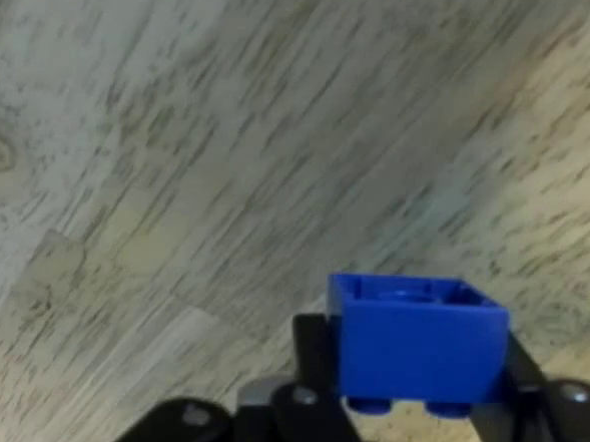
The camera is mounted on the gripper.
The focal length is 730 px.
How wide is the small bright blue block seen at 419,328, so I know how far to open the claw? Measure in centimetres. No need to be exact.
approx. 3 centimetres
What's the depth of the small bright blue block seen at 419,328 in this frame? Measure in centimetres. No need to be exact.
approx. 14 centimetres
